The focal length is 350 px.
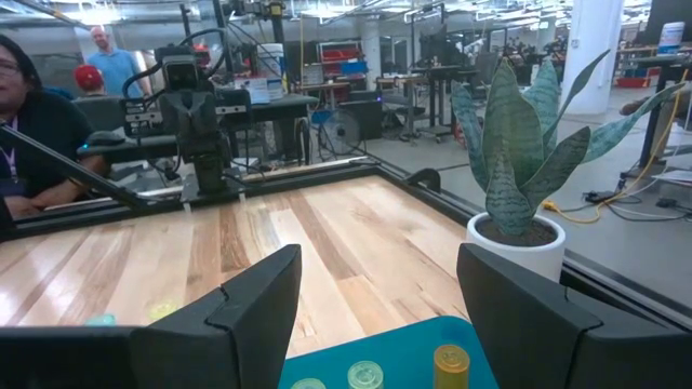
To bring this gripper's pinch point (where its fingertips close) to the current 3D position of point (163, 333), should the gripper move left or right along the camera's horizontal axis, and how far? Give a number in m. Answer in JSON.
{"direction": "left", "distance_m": 0.032}

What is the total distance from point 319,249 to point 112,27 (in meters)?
4.664

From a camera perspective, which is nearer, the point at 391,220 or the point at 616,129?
the point at 616,129

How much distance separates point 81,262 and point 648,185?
12.389ft

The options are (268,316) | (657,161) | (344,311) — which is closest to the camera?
(268,316)

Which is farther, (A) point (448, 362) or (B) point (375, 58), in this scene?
(B) point (375, 58)

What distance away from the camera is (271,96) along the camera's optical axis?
150.9 centimetres

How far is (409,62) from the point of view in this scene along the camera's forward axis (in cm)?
440.0

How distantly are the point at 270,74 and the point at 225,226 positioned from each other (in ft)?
3.586

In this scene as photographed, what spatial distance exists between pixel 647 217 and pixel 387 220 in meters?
2.845

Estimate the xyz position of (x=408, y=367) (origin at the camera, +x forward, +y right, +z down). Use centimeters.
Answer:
(25.9, 4.6, 12.8)

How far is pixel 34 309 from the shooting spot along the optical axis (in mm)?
414

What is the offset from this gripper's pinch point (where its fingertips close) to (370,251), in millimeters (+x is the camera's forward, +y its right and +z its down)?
(384, 22, 59)

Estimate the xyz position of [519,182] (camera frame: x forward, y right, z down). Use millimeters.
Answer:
(333, 165, -13)

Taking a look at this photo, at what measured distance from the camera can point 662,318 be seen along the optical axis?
0.318m

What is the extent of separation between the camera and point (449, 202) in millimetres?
608

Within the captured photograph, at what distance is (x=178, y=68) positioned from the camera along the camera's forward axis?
530mm

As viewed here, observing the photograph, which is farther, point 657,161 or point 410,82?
point 410,82

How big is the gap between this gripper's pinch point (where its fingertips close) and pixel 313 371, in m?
0.177

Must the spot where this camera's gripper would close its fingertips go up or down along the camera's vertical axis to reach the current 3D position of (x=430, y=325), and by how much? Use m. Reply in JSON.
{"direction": "down", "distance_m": 0.080}

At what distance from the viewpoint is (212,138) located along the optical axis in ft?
2.209

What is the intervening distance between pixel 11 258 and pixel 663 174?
12.923 ft

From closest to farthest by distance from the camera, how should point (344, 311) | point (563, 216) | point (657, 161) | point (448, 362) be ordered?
1. point (448, 362)
2. point (344, 311)
3. point (563, 216)
4. point (657, 161)

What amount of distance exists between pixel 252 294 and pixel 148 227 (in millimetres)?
651

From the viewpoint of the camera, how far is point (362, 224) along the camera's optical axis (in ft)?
1.902

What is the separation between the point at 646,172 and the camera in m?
2.958

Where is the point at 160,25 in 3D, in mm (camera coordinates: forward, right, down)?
(3938, -2118, -1940)
